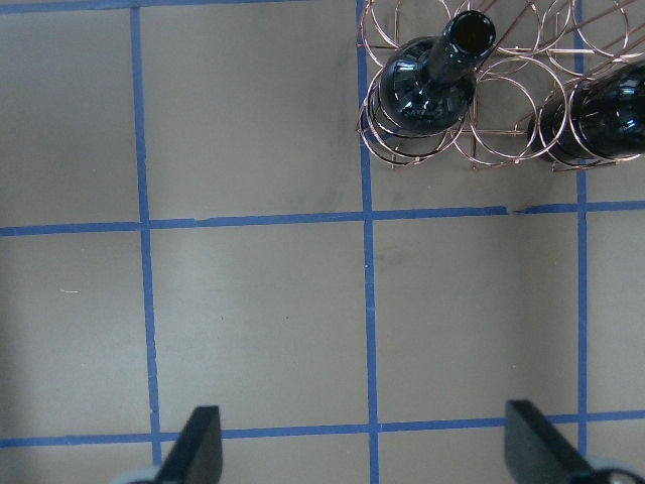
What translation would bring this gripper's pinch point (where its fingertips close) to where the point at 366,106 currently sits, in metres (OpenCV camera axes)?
(0.024, -0.182, 0.269)

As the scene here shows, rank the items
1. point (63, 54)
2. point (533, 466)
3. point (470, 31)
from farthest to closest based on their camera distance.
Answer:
1. point (63, 54)
2. point (470, 31)
3. point (533, 466)

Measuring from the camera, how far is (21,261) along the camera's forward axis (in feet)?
1.67

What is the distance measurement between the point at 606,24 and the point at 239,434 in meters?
0.61

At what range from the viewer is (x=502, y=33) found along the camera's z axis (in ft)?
1.65

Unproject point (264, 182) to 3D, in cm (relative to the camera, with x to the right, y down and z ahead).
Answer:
(-7.0, -6.2, 50.8)

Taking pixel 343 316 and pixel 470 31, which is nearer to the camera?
pixel 470 31

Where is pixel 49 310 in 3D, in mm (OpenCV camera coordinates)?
(-308, 79, 513)

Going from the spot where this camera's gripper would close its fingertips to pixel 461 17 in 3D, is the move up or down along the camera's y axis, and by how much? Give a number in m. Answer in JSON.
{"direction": "up", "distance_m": 0.179}

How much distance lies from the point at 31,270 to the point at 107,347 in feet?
0.39

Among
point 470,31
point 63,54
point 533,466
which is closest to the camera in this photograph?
point 533,466

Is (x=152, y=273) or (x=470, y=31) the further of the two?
(x=152, y=273)

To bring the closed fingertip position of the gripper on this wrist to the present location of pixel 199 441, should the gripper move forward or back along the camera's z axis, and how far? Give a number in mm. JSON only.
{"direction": "back", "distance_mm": 38}

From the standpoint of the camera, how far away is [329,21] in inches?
19.64

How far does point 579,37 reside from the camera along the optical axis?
1.660 feet

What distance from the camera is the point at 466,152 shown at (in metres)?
0.51

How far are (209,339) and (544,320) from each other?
0.38m

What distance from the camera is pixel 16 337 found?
0.51 m

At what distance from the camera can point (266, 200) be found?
0.51 m

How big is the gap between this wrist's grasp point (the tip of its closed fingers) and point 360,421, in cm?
39.4

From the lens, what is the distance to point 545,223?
1.688ft

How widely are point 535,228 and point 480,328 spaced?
126 millimetres

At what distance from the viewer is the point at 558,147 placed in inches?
17.32

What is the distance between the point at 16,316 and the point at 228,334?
0.23m

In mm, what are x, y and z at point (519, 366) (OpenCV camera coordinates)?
(215, 144, 523)

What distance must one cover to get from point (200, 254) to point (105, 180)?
0.13 m

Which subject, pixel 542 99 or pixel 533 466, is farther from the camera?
pixel 542 99
